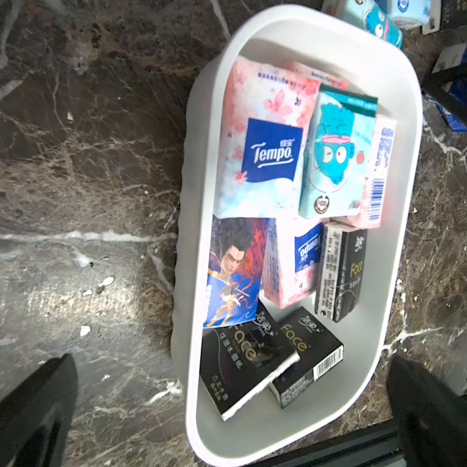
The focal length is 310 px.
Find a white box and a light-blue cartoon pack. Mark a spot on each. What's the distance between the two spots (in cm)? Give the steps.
White box: pixel (290, 33), depth ≈ 16.6 cm
Light-blue cartoon pack: pixel (343, 121), depth ≈ 17.7 cm
Gap across the image ≈ 5.2 cm
Depth gap = 17.7 − 16.6 = 1.1 cm
Straight-line distance = √(gap across the image² + depth gap²) = √(5.2² + 1.1²) = 5.3 cm
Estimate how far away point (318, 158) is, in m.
0.18
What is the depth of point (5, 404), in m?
0.07
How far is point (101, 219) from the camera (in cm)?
18.1
